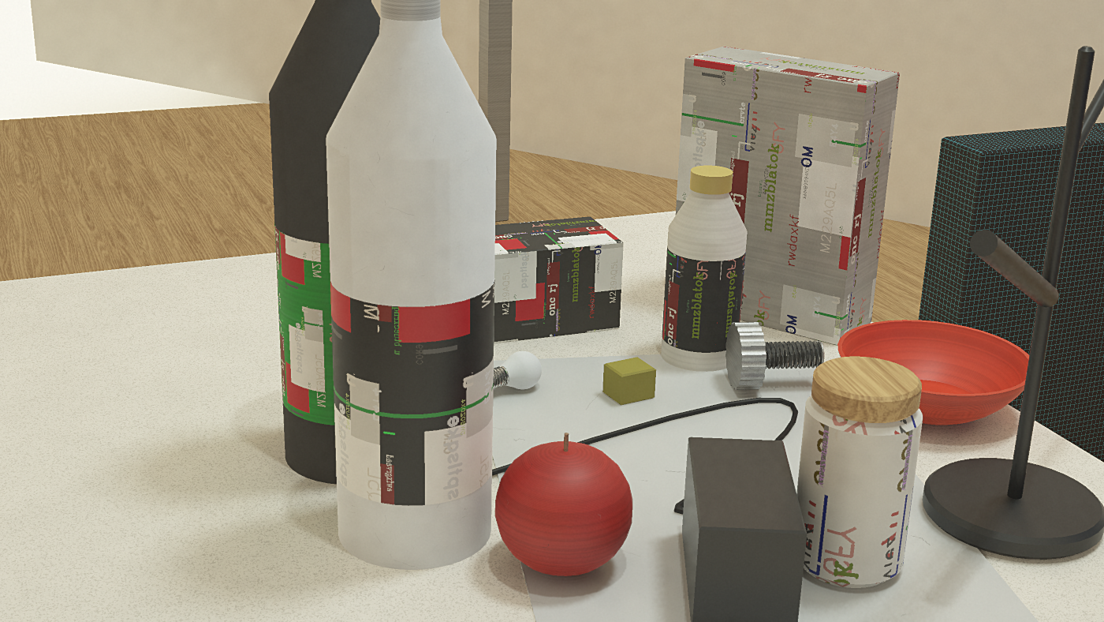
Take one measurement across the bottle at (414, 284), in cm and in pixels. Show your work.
True size ≈ 8.5 cm
Edges: (330, 284), (494, 284)
Size in the image = 494 - 330 = 164 px
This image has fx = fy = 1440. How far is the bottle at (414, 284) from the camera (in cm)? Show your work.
Distance = focal length · true size / size in the image = 1440 · 8.5 / 164 = 74.6 cm
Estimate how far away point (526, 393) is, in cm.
101.1
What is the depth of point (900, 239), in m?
4.031
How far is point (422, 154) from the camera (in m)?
0.710
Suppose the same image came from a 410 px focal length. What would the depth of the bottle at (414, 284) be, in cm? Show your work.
Distance = focal length · true size / size in the image = 410 · 8.5 / 164 = 21.2 cm
